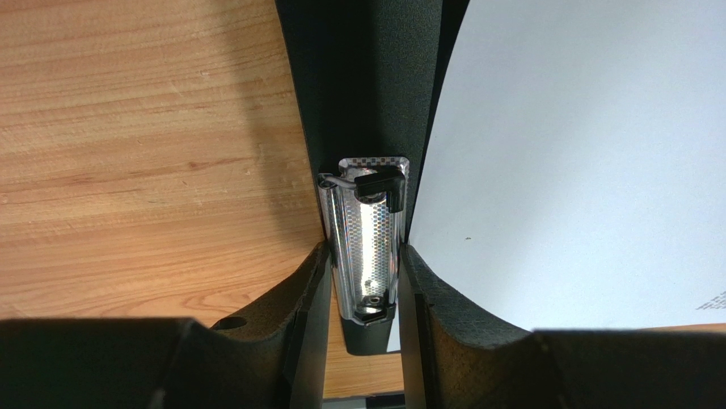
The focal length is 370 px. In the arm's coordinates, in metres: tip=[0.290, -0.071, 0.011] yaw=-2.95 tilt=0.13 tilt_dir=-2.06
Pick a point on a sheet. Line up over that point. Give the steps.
Sheet: at (579, 154)
Spot straight below the gripper: (366, 255)
Gap right in the image ≈ 0.074 m
Gap up in the image ≈ 0.043 m
Image right, in the arm's axes = (cos(yaw), sin(yaw)) = (cos(-2.95), sin(-2.95)) = (-0.982, -0.190)
Image up, in the arm's axes = (-sin(yaw), cos(yaw)) = (0.190, -0.982)
Move = gap right × image right + gap up × image up = 0.074 × (-0.982, -0.190) + 0.043 × (0.190, -0.982) = (-0.064, -0.056) m
Goal = tip + move = (0.290, -0.071) + (-0.064, -0.056) = (0.226, -0.127) m
Length of the move = √((-0.064)² + (-0.056)²) = 0.085 m
Lined up before moving (within 0.02 m)? 0.085 ≥ 0.02, so no
